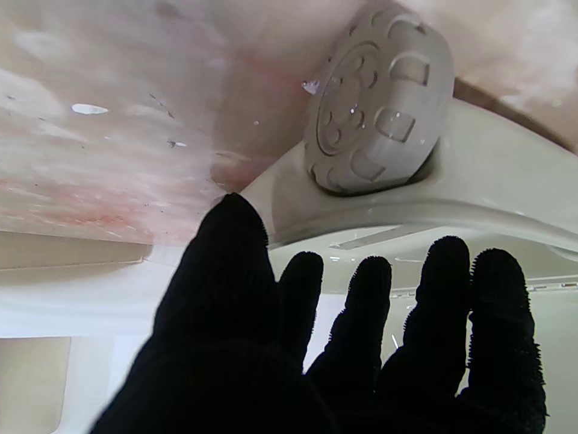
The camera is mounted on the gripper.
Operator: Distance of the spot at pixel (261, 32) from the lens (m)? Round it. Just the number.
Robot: 0.12
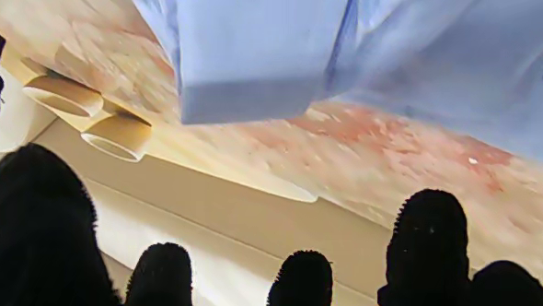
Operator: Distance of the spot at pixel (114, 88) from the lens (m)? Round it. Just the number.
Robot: 0.60
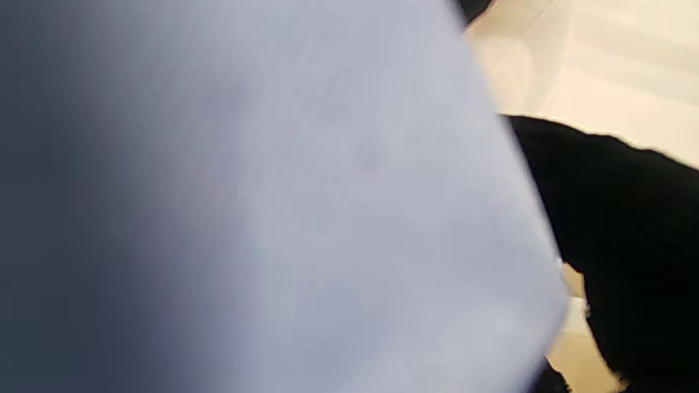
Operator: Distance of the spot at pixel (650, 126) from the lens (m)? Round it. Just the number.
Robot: 0.50
